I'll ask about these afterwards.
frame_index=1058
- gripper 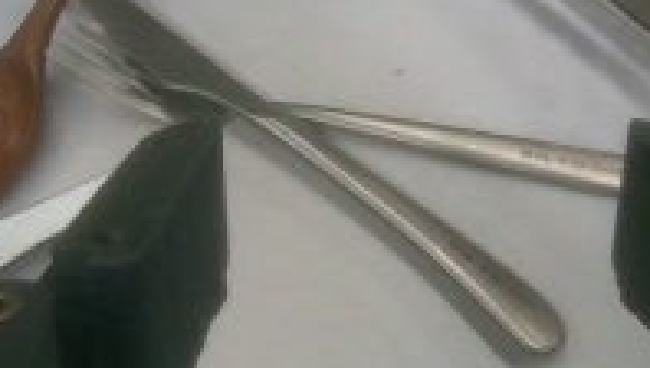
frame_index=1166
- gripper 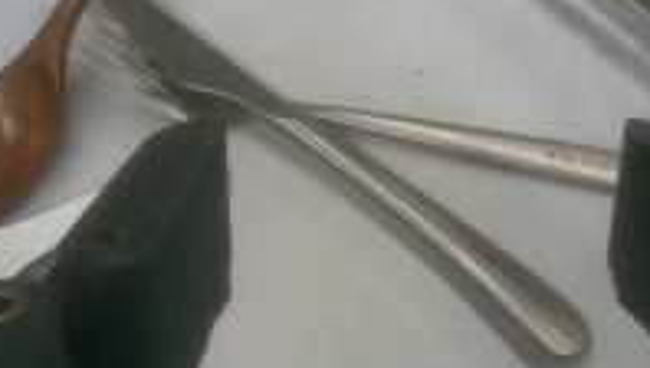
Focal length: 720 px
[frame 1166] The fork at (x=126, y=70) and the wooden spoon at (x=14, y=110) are 0.04 m apart.
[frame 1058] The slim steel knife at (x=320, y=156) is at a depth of 0.22 m.
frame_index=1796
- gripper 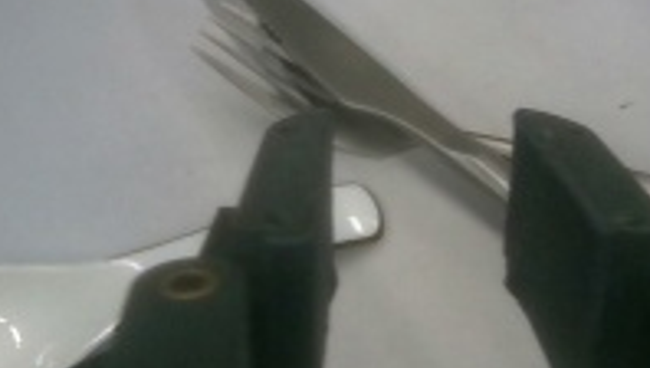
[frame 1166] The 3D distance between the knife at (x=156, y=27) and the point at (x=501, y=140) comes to 0.12 m.
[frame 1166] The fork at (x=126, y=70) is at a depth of 0.25 m.
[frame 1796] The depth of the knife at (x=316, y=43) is 0.19 m.
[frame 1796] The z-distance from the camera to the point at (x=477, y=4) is 0.21 m.
